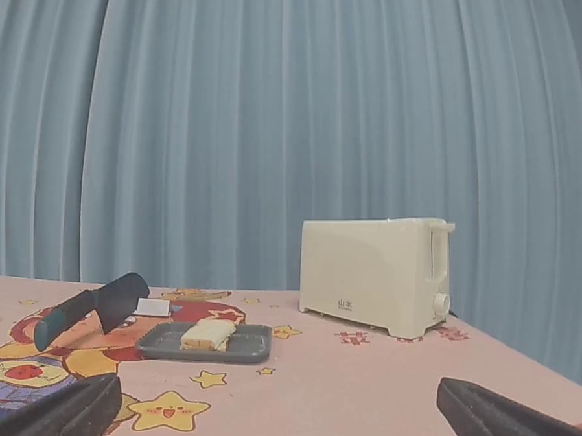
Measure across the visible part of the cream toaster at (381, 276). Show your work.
Actual size ≈ 23.9 cm
Edge pixels: (300, 273), (449, 279)
Size in pixels = sqrt((449 - 300)^2 + (279 - 273)^2) = 149 px
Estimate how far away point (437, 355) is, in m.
0.364
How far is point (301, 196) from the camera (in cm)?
125.5
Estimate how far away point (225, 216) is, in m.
1.262
